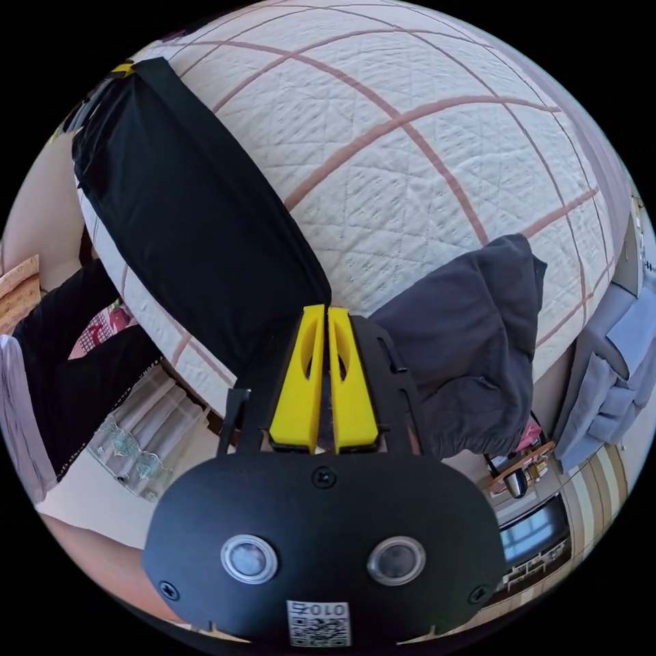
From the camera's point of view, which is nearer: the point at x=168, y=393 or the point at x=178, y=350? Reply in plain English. That would be the point at x=178, y=350.
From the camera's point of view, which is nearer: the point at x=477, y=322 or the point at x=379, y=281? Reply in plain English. That would be the point at x=477, y=322.
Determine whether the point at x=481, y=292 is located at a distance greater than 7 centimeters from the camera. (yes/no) Yes.
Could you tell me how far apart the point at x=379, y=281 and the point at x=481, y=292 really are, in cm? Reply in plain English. About 10.8 centimeters.
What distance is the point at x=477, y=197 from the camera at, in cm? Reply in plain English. I'd say 14.4 centimeters.
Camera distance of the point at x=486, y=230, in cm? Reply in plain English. Approximately 16.0 centimeters.
